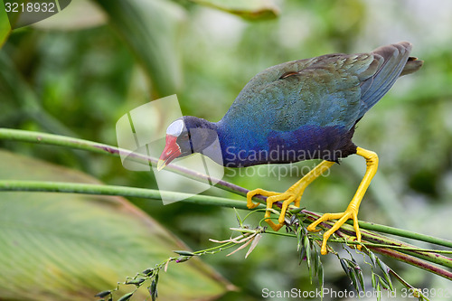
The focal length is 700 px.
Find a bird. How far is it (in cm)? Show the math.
Position in the image: (298, 123)
Edge pixels: (159, 170), (421, 65)
Size in the image = √((421 − 159)² + (170 − 65)²) = 282 px
True size ≈ 28.0 cm
Distance = focal length × true size ÷ size in the image = 700 × 28.0 ÷ 282 = 69.5 cm
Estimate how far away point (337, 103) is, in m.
0.712
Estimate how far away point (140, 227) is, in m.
0.769
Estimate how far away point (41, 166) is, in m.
0.795
